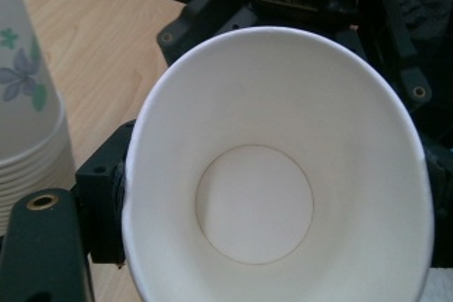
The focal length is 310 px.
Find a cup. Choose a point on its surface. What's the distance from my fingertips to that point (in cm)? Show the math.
Where the fingertips would meet: at (258, 137), depth: about 11.2 cm
Cup: at (271, 175), depth: about 13.1 cm
Forward = object depth - fingertip depth = 13.1 - 11.2 = 1.9 cm
Right of the fingertips: about 0.7 cm
Down from the fingertips: about 1.6 cm
Straight-line distance = sqrt(forward^2 + right^2 + down^2) = sqrt(1.9^2 + 0.7^2 + 1.6^2) = 2.6 cm
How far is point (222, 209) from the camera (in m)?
0.127
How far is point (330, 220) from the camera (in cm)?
10.4
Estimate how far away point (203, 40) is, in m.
0.151
